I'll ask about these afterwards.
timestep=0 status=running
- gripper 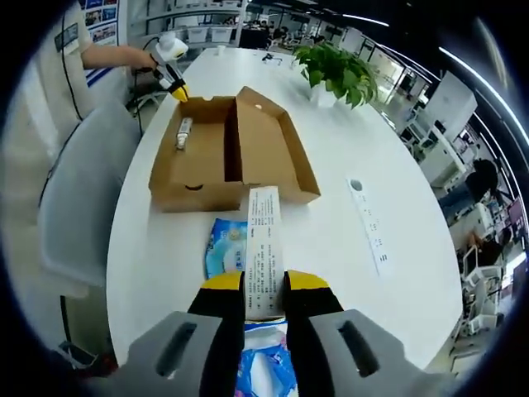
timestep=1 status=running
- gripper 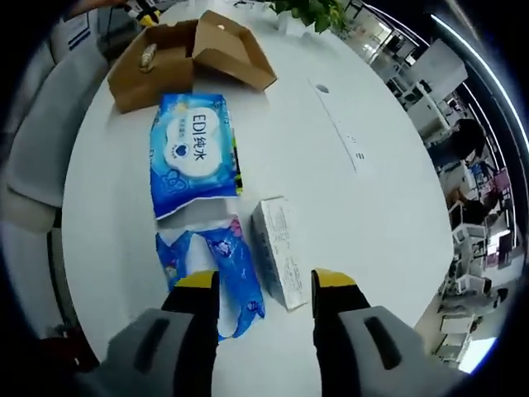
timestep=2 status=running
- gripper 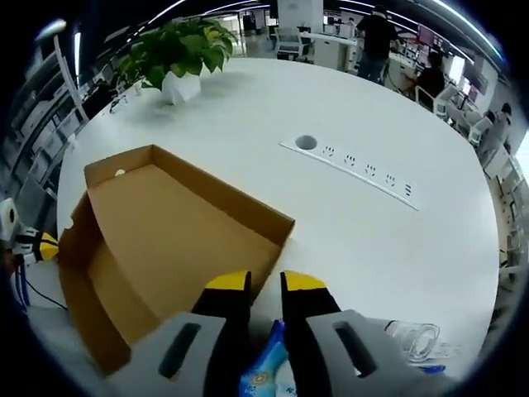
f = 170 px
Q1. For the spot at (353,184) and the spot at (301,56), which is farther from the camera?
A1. The more distant is the spot at (301,56).

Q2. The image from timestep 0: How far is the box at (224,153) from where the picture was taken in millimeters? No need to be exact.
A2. Somewhere near 404mm.

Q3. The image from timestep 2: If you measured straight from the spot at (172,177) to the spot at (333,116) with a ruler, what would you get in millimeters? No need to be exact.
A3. Close to 365mm.

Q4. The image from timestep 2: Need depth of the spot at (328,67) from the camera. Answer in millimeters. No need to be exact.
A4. Estimated at 2111mm.

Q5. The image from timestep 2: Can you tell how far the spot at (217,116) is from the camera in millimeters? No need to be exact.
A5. Close to 385mm.

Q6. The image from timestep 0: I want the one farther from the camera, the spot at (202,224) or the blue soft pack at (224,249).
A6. The spot at (202,224), it's more distant.

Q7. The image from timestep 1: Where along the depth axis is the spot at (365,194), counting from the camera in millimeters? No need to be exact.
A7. The spot at (365,194) sits about 298mm away.

